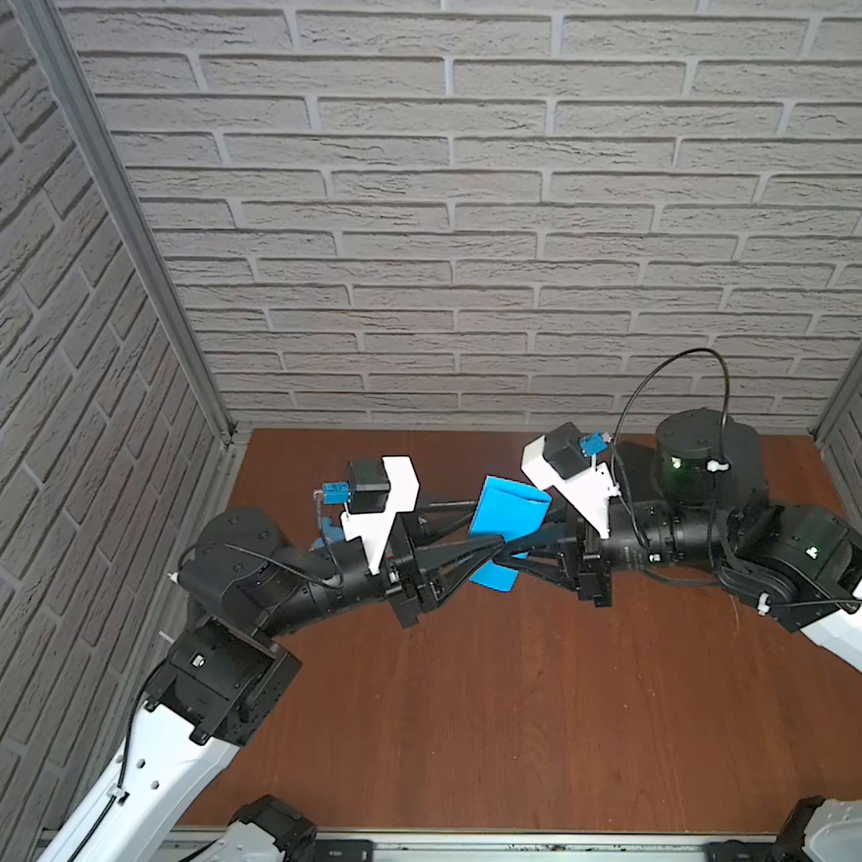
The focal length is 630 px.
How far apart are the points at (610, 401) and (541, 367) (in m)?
0.162
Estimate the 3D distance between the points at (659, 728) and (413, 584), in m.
0.552
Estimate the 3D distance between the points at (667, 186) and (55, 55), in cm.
79.4
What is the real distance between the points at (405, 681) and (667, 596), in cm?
42.9
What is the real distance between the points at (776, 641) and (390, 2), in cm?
99.5
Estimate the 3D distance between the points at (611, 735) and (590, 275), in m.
0.702
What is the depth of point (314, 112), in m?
0.829
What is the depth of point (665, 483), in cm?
47.6
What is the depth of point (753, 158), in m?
0.874
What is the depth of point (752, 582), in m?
0.441
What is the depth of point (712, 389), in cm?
118.7
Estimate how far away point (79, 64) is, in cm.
78.4
